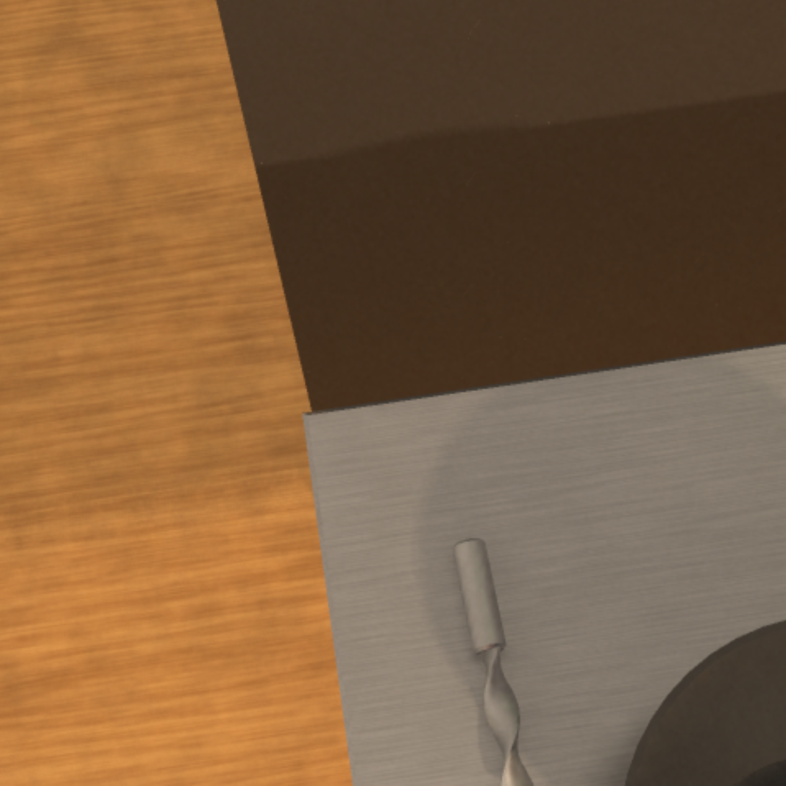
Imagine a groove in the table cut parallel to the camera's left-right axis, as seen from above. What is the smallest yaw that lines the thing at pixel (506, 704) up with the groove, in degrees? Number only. 80
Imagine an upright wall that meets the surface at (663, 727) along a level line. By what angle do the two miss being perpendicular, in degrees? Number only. 73
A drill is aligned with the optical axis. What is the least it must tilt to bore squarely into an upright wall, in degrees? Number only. 70
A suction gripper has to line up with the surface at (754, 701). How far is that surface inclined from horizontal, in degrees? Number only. 61
